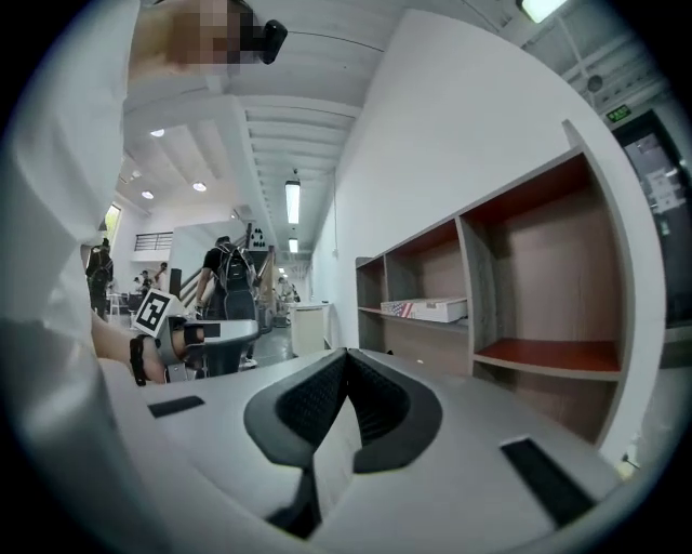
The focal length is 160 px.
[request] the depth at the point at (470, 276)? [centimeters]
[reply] 27.1 cm
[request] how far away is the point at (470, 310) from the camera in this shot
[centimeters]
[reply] 26.4 cm
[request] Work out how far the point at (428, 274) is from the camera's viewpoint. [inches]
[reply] 21.5 in
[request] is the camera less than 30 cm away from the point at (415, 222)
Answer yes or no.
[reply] no
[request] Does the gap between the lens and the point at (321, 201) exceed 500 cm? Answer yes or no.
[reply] no
